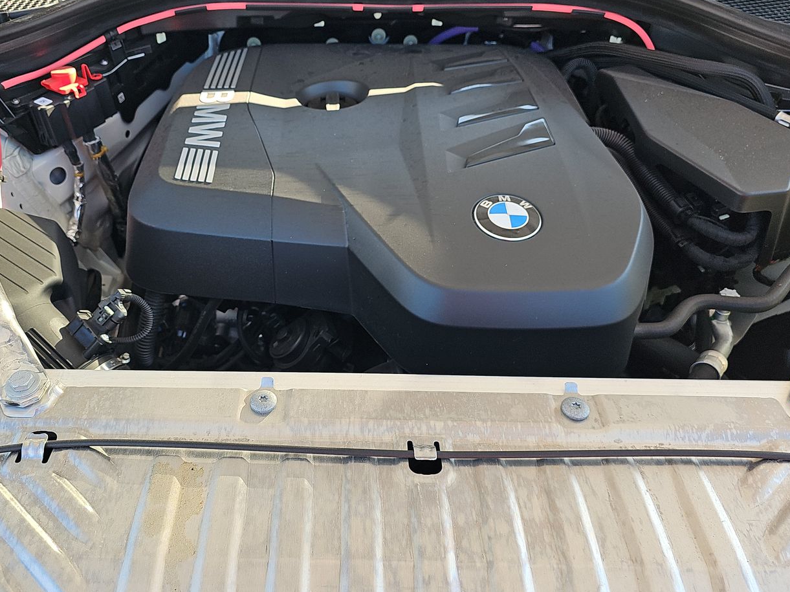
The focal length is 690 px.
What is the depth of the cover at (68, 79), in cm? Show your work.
Edge pixels: (43, 80), (100, 80)
Actual size ≈ 7.1 cm
Size in pixels = 100 − 43 = 57 px
Depth = focal length × actual size / size in pixels = 690 × 7.1 / 57 = 85.9 cm
